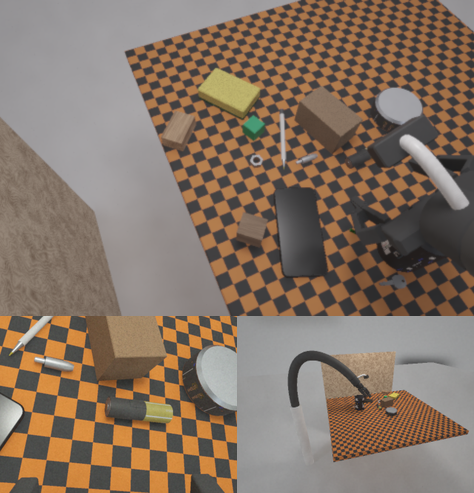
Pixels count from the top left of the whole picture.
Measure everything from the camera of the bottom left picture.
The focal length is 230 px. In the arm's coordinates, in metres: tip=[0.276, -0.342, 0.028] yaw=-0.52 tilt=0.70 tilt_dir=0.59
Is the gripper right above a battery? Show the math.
Battery: at (138, 410)
Where the gripper would land, going straight down: (78, 485)
Error right in the image ≈ 0.055 m
Error up in the image ≈ 0.069 m
Image right, in the arm's axes = (cos(yaw), sin(yaw)) = (cos(-0.52), sin(-0.52)) = (0.868, -0.497)
Image up, in the arm's axes = (-sin(yaw), cos(yaw)) = (0.497, 0.868)
Move = error right · image right + error up · image up = 0.055 · (0.868, -0.497) + 0.069 · (0.497, 0.868) = (0.082, 0.033) m
New position = tip + move = (0.276, -0.342) + (0.082, 0.033) = (0.358, -0.309) m
Length of the move = √(0.082² + 0.033²) = 0.088 m
Lined up (within 0.02 m)? 0.088 ≥ 0.02, so no
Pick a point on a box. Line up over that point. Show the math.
Box: at (122, 328)
Where the gripper would land, going straight down: (78, 485)
Error right in the image ≈ 0.025 m
Error up in the image ≈ 0.137 m
Image right, in the arm's axes = (cos(yaw), sin(yaw)) = (cos(-0.52), sin(-0.52)) = (0.868, -0.497)
Image up, in the arm's axes = (-sin(yaw), cos(yaw)) = (0.497, 0.868)
Move = error right · image right + error up · image up = 0.025 · (0.868, -0.497) + 0.137 · (0.497, 0.868) = (0.090, 0.106) m
New position = tip + move = (0.276, -0.342) + (0.090, 0.106) = (0.366, -0.236) m
Length of the move = √(0.090² + 0.106²) = 0.139 m
Lined up to begin with (within 0.02 m)? 0.139 ≥ 0.02, so no
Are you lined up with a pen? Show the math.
Pen: at (45, 319)
Where the gripper would land, going straight down: (78, 485)
Error right in the image ≈ -0.043 m
Error up in the image ≈ 0.168 m
Image right, in the arm's axes = (cos(yaw), sin(yaw)) = (cos(-0.52), sin(-0.52)) = (0.868, -0.497)
Image up, in the arm's axes = (-sin(yaw), cos(yaw)) = (0.497, 0.868)
Move = error right · image right + error up · image up = -0.043 · (0.868, -0.497) + 0.168 · (0.497, 0.868) = (0.046, 0.167) m
New position = tip + move = (0.276, -0.342) + (0.046, 0.167) = (0.322, -0.175) m
Length of the move = √(0.046² + 0.167²) = 0.173 m
Lined up (within 0.02 m)? 0.173 ≥ 0.02, so no
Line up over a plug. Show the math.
Plug: at (55, 364)
Where the gripper would land, going straight down: (78, 485)
Error right in the image ≈ -0.030 m
Error up in the image ≈ 0.114 m
Image right, in the arm's axes = (cos(yaw), sin(yaw)) = (cos(-0.52), sin(-0.52)) = (0.868, -0.497)
Image up, in the arm's axes = (-sin(yaw), cos(yaw)) = (0.497, 0.868)
Move = error right · image right + error up · image up = -0.030 · (0.868, -0.497) + 0.114 · (0.497, 0.868) = (0.031, 0.114) m
New position = tip + move = (0.276, -0.342) + (0.031, 0.114) = (0.307, -0.228) m
Length of the move = √(0.031² + 0.114²) = 0.118 m
Lined up to begin with (within 0.02 m)? 0.118 ≥ 0.02, so no
